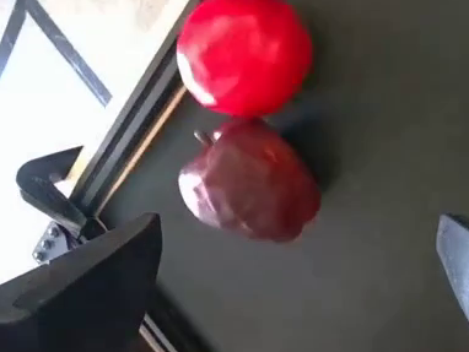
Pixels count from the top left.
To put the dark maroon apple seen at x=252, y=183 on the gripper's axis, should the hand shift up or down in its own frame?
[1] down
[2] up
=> 1
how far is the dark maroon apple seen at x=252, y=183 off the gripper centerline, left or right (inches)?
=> 0.7 inches left.
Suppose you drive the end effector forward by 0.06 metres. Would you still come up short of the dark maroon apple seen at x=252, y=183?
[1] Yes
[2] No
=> 1
